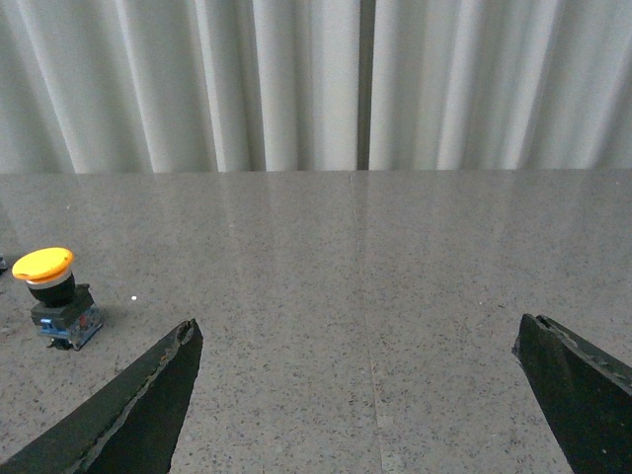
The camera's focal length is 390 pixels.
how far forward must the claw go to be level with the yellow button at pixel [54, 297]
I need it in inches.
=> 6.2 inches forward.
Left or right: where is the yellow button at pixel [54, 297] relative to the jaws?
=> Left.
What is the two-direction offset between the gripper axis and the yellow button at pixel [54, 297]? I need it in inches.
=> 8.2 inches left / 4.5 inches down.
